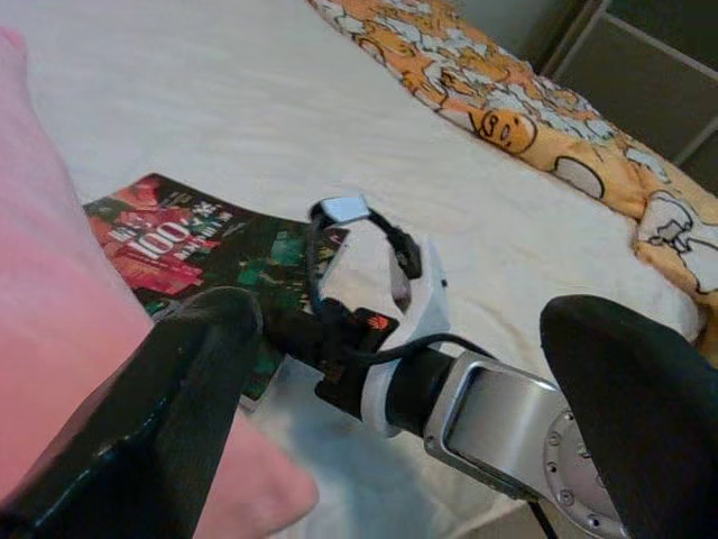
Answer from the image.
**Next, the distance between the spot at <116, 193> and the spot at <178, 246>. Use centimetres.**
Approx. 7.2 cm.

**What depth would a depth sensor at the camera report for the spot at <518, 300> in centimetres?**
Approx. 50.3 cm.

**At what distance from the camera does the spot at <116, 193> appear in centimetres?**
Approx. 35.3 cm.

